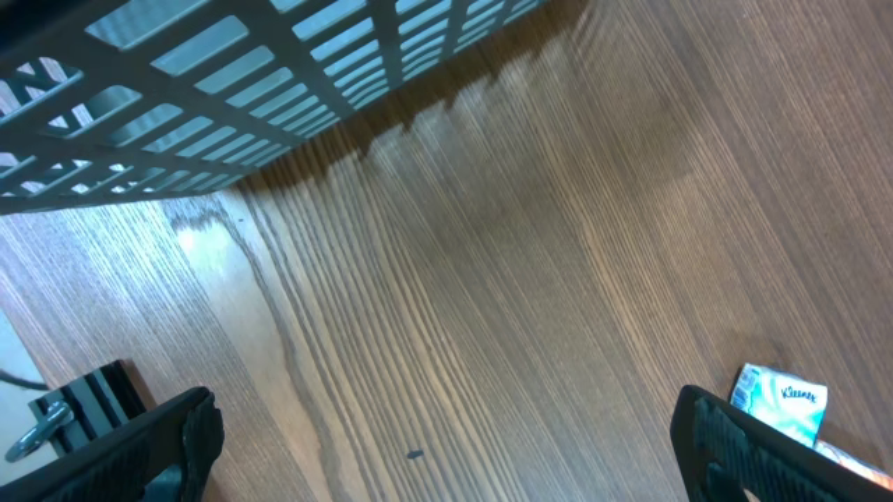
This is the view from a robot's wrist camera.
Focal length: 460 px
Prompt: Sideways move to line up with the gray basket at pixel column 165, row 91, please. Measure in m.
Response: 0.085m to the left.

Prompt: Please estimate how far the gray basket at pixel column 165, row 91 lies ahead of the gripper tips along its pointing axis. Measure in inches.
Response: ~2.9in.

